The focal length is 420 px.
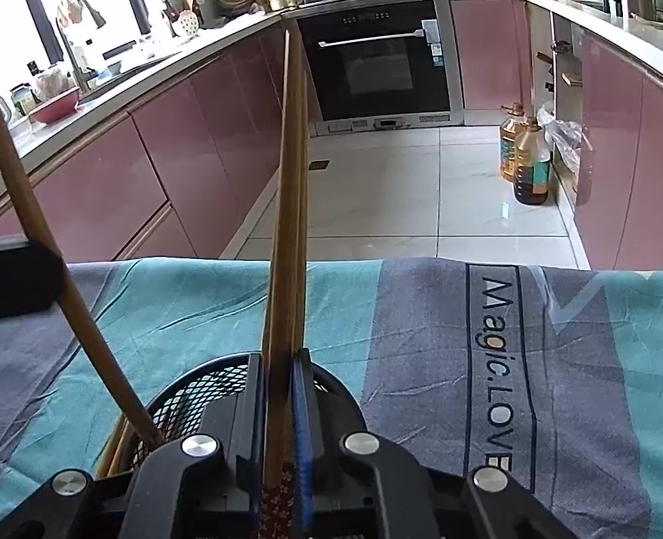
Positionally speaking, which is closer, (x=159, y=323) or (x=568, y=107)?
(x=159, y=323)

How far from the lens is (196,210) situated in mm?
1368

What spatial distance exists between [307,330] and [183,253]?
1110 millimetres

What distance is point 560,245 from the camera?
4.471 ft

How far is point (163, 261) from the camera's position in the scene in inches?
14.50

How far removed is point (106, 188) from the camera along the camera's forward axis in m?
0.948

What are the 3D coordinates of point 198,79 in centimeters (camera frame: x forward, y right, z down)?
(134.4, -46.4, -69.0)

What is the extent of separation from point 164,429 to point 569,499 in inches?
7.73

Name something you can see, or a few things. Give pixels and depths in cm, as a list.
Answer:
- desk [610, 405]: 19.4 cm

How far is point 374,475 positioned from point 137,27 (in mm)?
2529

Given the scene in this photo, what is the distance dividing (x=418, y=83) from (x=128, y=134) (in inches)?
65.16

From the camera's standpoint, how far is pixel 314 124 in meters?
2.406

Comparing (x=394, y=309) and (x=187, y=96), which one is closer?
(x=394, y=309)

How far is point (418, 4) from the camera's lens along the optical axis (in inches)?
70.84

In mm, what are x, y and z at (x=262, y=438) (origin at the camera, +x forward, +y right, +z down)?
(84, -14, 36)

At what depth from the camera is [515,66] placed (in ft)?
6.226

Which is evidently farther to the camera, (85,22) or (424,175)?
(424,175)

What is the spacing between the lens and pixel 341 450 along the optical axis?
3.09 inches
